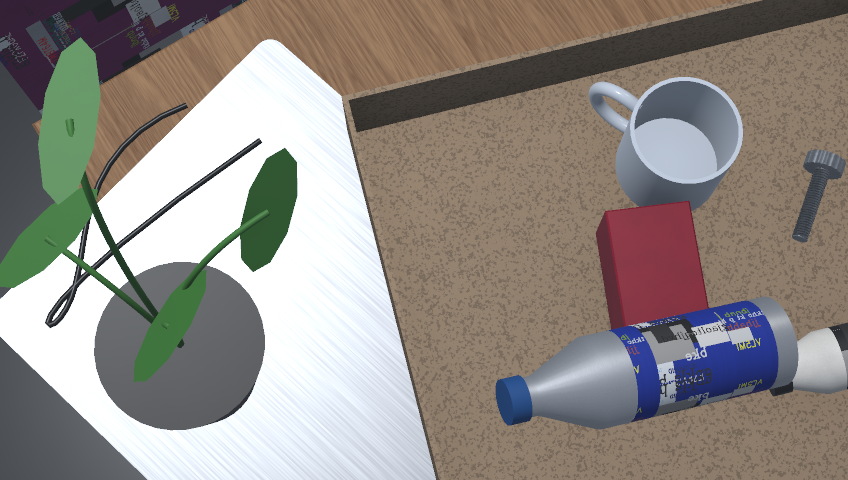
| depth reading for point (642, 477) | 102 cm. |
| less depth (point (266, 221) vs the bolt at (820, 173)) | Point (266, 221). |
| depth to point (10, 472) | 169 cm. |
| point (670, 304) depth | 98 cm. |
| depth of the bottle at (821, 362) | 99 cm. |
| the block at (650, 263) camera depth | 99 cm. |
